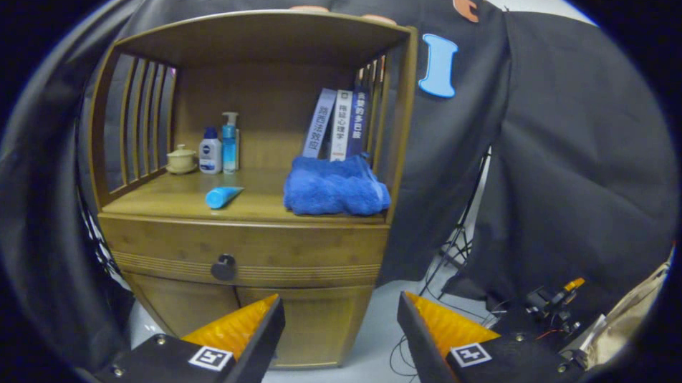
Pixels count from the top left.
point (296,336) camera depth ... 48.4 cm.
point (409,273)/point (376,342) farther from lens ... Point (409,273).
depth of point (260,237) ... 34.7 cm.
